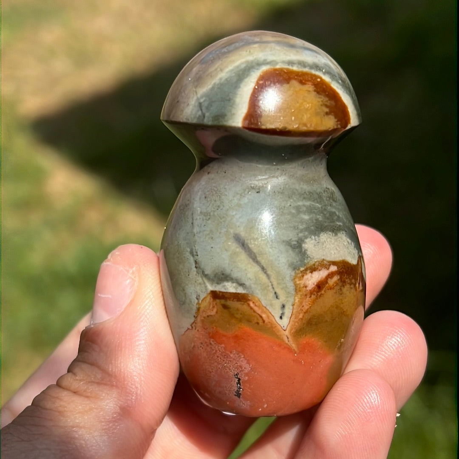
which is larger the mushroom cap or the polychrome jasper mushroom The polychrome jasper mushroom
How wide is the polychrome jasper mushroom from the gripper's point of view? Approx. 3.7 cm
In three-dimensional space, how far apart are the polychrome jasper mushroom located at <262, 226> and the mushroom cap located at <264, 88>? Approx. 2.6 cm
